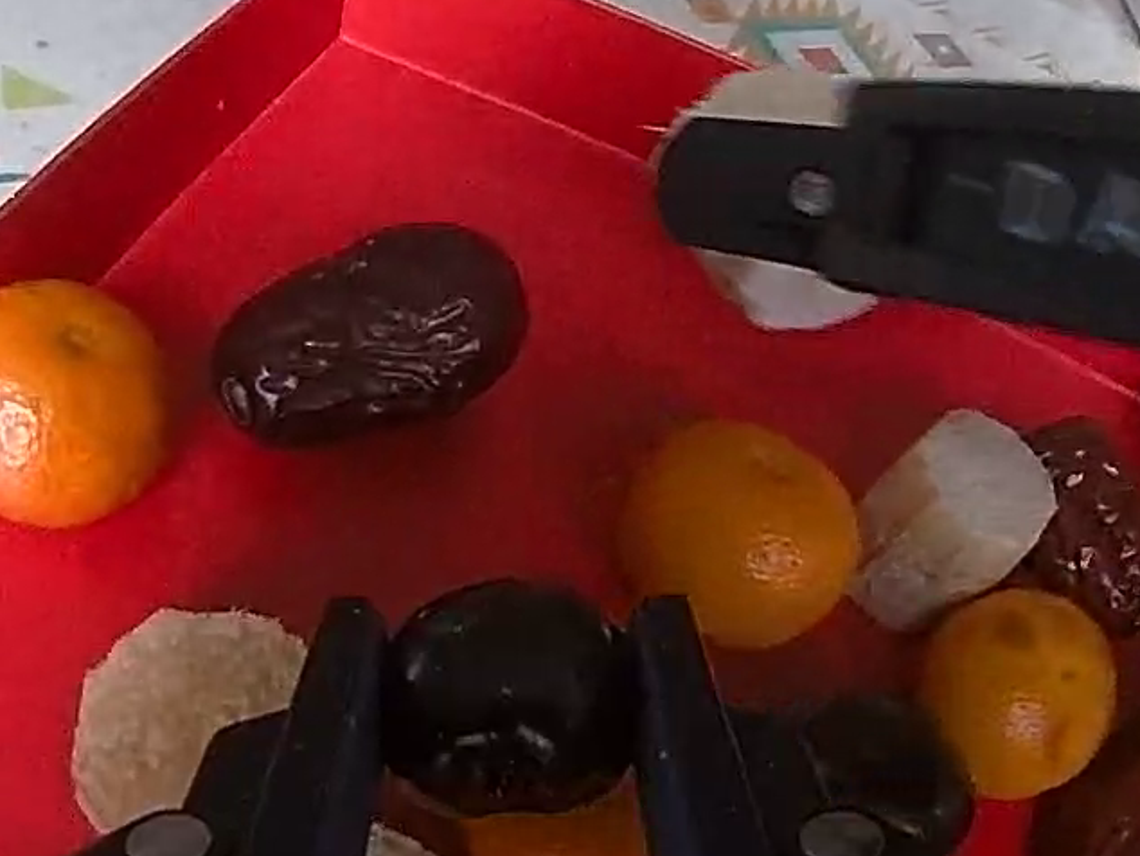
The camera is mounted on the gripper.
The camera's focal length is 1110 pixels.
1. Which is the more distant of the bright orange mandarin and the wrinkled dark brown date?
the wrinkled dark brown date
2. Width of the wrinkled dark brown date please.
3 cm
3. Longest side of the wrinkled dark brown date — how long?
5 cm
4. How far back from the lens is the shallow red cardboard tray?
22 cm
